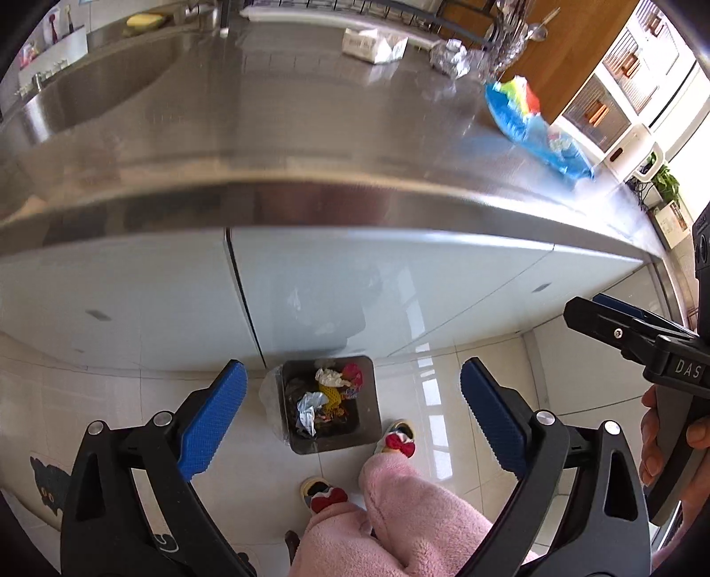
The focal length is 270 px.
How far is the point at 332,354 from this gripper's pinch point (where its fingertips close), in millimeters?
556

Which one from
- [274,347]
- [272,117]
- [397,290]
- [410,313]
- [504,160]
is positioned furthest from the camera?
[274,347]

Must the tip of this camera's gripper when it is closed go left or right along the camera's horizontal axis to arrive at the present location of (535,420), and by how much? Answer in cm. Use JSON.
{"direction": "right", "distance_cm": 5.5}

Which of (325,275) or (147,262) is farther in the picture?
(325,275)

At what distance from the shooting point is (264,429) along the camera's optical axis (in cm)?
72.0

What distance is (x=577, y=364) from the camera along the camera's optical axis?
2.746 ft

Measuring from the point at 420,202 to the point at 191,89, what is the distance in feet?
0.624

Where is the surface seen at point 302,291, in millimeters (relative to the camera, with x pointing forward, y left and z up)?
(288, 57, -5)

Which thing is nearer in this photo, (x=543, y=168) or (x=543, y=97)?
(x=543, y=168)

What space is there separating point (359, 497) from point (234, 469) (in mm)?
406

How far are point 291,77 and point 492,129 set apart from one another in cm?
20.1

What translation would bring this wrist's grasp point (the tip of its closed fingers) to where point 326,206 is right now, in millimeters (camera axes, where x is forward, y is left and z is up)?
(8, 15, 77)

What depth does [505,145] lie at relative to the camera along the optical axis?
0.213 meters

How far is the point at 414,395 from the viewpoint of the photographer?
898 millimetres

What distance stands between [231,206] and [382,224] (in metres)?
0.087

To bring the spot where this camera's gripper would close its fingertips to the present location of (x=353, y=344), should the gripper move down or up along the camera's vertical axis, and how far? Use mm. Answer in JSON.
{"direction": "down", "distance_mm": 92}

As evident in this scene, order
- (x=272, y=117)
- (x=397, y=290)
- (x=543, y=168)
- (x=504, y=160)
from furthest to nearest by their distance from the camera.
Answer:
1. (x=397, y=290)
2. (x=543, y=168)
3. (x=504, y=160)
4. (x=272, y=117)

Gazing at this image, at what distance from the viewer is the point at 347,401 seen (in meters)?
0.642

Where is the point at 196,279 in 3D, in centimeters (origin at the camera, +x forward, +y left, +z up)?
(22.5, 14.9, 0.6)

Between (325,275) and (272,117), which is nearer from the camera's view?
(272,117)

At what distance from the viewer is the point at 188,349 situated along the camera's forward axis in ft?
1.487

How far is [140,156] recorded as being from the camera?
10.1cm

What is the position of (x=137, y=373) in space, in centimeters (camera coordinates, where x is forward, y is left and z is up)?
(66.0, 73.0, -29.2)

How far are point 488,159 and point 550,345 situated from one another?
1.174 m

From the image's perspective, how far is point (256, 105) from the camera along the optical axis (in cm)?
13.9

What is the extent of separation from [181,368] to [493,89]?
0.888 meters

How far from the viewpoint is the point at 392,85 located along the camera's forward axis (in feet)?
0.666
